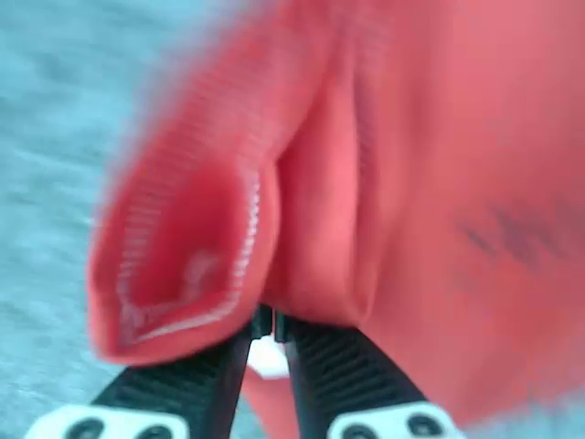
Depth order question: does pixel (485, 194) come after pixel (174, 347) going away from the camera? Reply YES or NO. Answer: YES
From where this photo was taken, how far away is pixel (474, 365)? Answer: Approximately 16.6 centimetres
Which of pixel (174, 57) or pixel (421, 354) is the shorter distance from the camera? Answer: Pixel (174, 57)
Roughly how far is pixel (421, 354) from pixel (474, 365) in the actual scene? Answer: Approximately 2.2 centimetres
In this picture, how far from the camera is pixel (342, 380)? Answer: Approximately 8.9 centimetres
